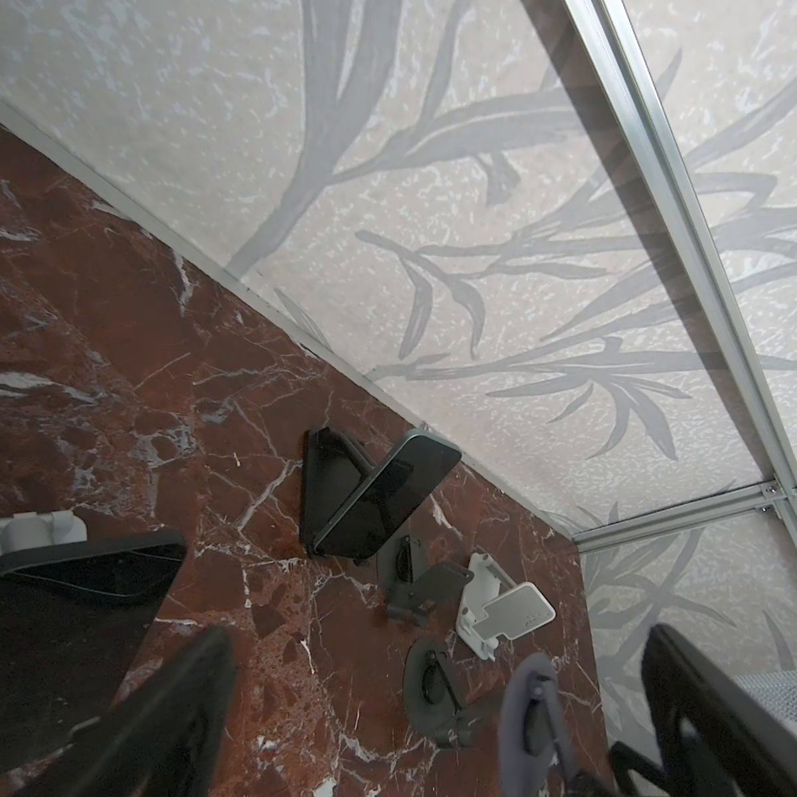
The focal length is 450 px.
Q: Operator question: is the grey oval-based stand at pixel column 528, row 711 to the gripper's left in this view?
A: No.
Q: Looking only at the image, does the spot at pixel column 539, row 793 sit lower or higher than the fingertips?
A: Lower.
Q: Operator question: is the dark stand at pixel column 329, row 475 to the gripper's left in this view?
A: Yes.
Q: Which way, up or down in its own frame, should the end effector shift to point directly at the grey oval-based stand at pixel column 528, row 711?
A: Down.
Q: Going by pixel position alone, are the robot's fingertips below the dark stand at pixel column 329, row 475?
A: Yes.
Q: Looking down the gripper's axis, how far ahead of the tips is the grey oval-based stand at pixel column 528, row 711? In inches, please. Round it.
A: 5 inches.
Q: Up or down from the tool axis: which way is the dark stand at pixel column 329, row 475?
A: Down.
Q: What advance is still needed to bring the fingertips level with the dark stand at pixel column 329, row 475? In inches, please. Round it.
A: 13 inches.
